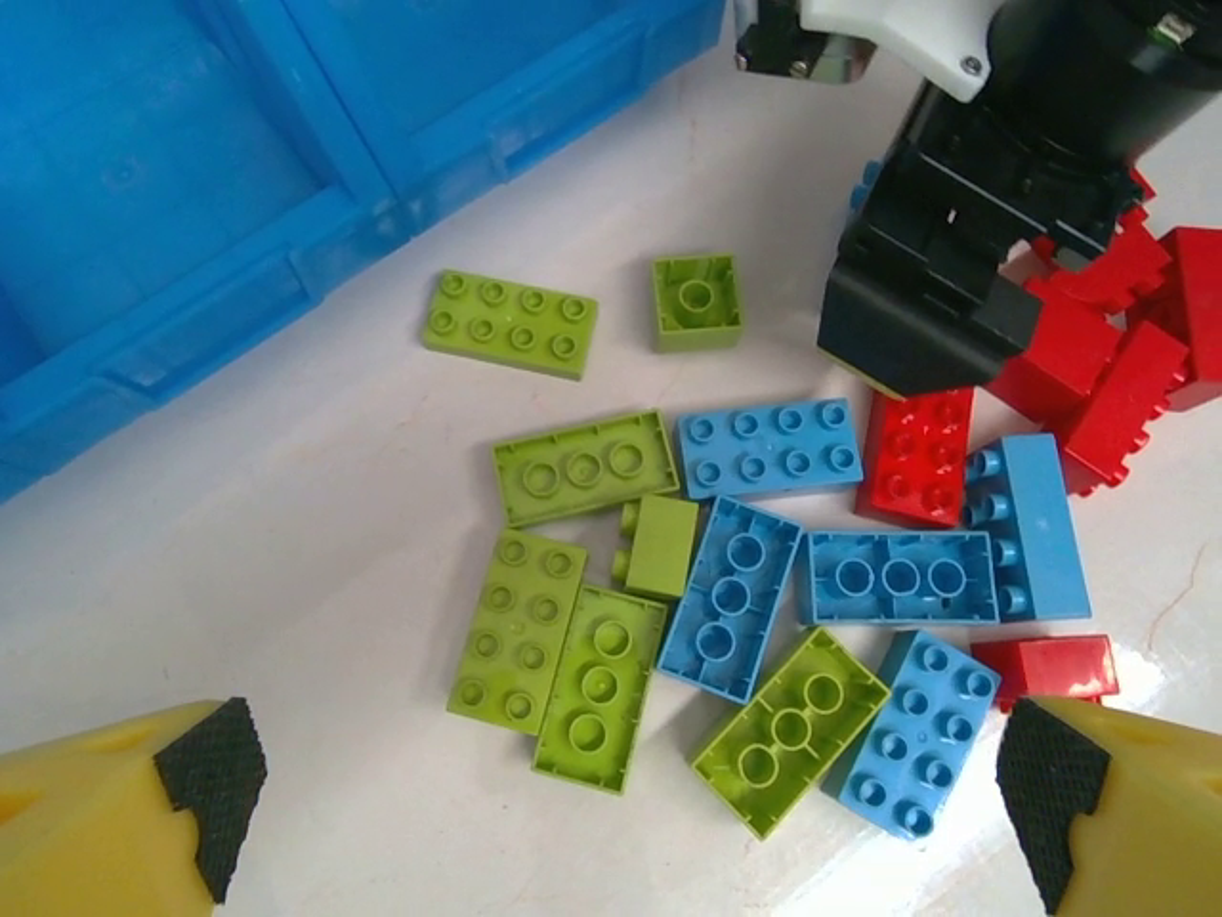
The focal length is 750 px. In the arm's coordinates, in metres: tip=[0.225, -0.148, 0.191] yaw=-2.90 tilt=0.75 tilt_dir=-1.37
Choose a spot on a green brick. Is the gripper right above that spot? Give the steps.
Green brick: at (821, 698)
Spot straight below the gripper: (609, 708)
Gap right in the picture ≈ 0.071 m
Gap up in the picture ≈ 0.003 m
Picture right, in the arm's axes = (cos(yaw), sin(yaw)) = (cos(-2.90), sin(-2.90)) = (-0.971, -0.239)
Picture up, in the arm's axes = (-sin(yaw), cos(yaw)) = (0.239, -0.971)
Move = gap right · picture right + gap up · picture up = 0.071 · (-0.971, -0.239) + 0.003 · (0.239, -0.971) = (-0.068, -0.020) m
New position = tip + move = (0.225, -0.148) + (-0.068, -0.020) = (0.157, -0.168) m
Distance to move = √((-0.068)² + (-0.020)²) = 0.071 m
Lined up (within 0.02 m)? 0.071 ≥ 0.02, so no
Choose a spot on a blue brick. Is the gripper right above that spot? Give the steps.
Blue brick: at (715, 644)
Spot straight below the gripper: (609, 708)
Gap right in the picture ≈ 0.035 m
Gap up in the picture ≈ 0.020 m
Picture right, in the arm's axes = (cos(yaw), sin(yaw)) = (cos(-2.90), sin(-2.90)) = (-0.971, -0.239)
Picture up, in the arm's axes = (-sin(yaw), cos(yaw)) = (0.239, -0.971)
Move = gap right · picture right + gap up · picture up = 0.035 · (-0.971, -0.239) + 0.020 · (0.239, -0.971) = (-0.029, -0.028) m
New position = tip + move = (0.225, -0.148) + (-0.029, -0.028) = (0.196, -0.176) m
Distance to move = √((-0.029)² + (-0.028)²) = 0.040 m
Lined up (within 0.02 m)? 0.040 ≥ 0.02, so no
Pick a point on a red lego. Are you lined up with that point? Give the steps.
Red lego: at (919, 434)
Spot straight below the gripper: (609, 708)
Gap right in the picture ≈ 0.113 m
Gap up in the picture ≈ 0.094 m
Picture right, in the arm's axes = (cos(yaw), sin(yaw)) = (cos(-2.90), sin(-2.90)) = (-0.971, -0.239)
Picture up, in the arm's axes = (-sin(yaw), cos(yaw)) = (0.239, -0.971)
Move = gap right · picture right + gap up · picture up = 0.113 · (-0.971, -0.239) + 0.094 · (0.239, -0.971) = (-0.087, -0.118) m
New position = tip + move = (0.225, -0.148) + (-0.087, -0.118) = (0.138, -0.266) m
Distance to move = √((-0.087)² + (-0.118)²) = 0.147 m
Lined up (within 0.02 m)? 0.147 ≥ 0.02, so no
